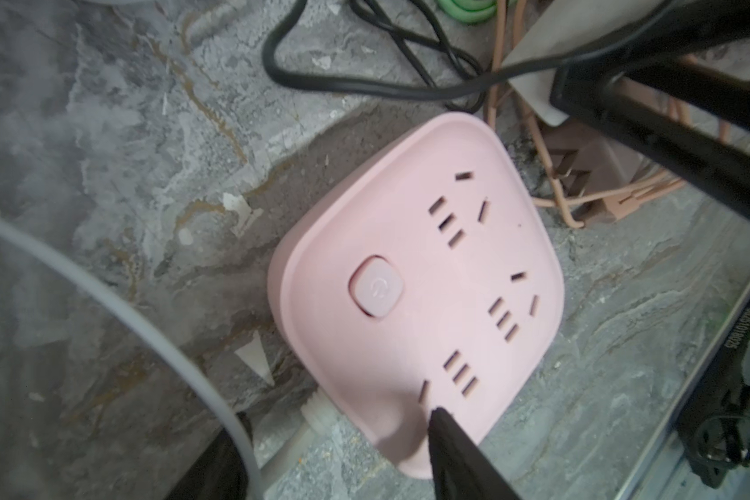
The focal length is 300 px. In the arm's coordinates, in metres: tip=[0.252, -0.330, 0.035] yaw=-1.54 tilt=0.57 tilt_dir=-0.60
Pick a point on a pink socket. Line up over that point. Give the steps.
Pink socket: at (406, 258)
Going straight down, the gripper lands at: (314, 393)
Error right in the picture ~ 0.021 m
Error up in the picture ~ 0.049 m
Picture right, in the arm's axes = (cos(yaw), sin(yaw)) = (cos(-1.54), sin(-1.54)) = (0.031, -1.000)
Picture up, in the arm's axes = (-sin(yaw), cos(yaw)) = (1.000, 0.031)
Move = error right * picture right + error up * picture up = 0.021 * (0.031, -1.000) + 0.049 * (1.000, 0.031) = (0.050, -0.019) m
Goal = tip + move = (0.252, -0.330) + (0.050, -0.019) = (0.302, -0.349) m
Length of the move = sqrt(0.050**2 + (-0.019)**2) = 0.053 m
Lined up already (within 0.02 m)? 0.053 >= 0.02, so no
